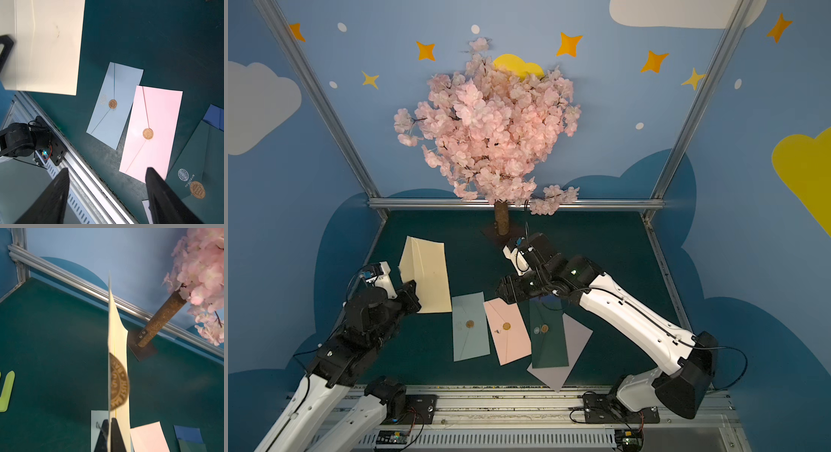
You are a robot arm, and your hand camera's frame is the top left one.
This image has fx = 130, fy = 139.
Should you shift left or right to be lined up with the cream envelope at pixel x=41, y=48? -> left
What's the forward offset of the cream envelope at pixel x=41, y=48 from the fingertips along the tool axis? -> 15.8 cm
